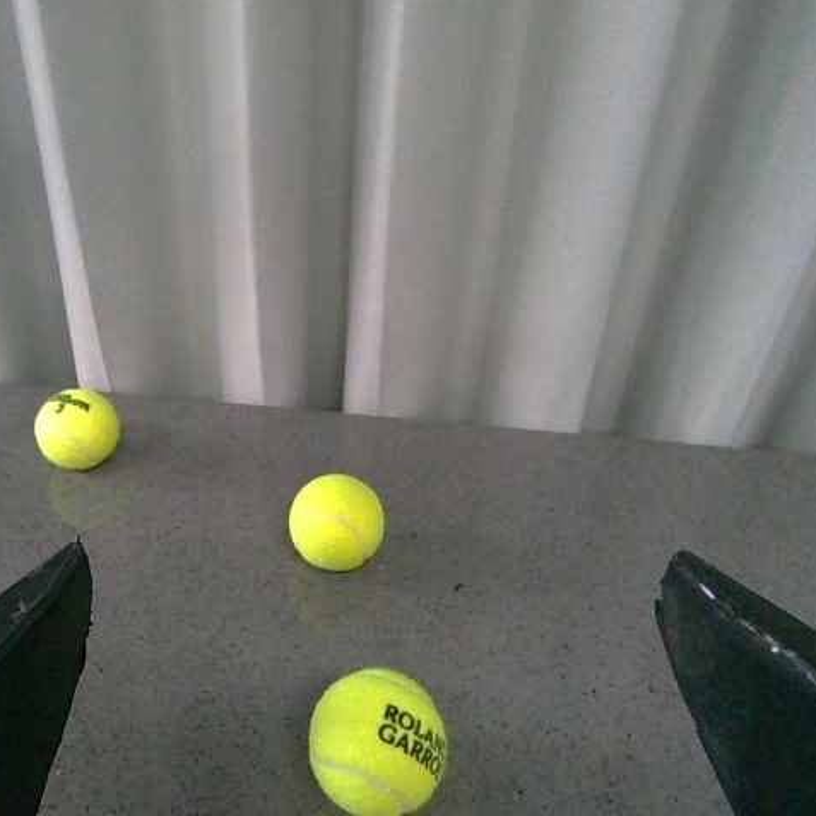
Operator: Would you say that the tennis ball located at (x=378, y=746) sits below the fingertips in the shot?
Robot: yes
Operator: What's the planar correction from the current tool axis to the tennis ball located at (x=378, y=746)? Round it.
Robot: 2 centimetres to the right, 21 centimetres down
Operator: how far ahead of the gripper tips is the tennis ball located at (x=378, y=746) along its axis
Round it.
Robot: 11 centimetres
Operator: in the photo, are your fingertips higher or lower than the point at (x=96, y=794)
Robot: higher
